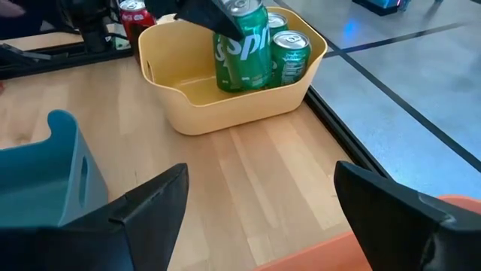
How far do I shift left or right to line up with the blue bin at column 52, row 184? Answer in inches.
Just about 10.9 in left.
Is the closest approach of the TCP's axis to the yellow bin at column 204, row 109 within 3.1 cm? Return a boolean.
False
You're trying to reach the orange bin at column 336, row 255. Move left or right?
Should be right.
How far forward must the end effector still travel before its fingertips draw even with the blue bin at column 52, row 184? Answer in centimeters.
Something like 20.0 cm.
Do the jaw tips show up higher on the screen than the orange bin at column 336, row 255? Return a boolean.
True.
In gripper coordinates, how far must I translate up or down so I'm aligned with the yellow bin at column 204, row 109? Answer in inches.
Shift 1.3 in down.
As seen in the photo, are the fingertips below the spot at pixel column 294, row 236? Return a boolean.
False.
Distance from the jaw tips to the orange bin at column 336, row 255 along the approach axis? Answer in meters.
0.058 m from the fingertips.
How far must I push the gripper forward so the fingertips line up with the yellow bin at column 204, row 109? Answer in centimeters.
Around 24.1 cm to go.
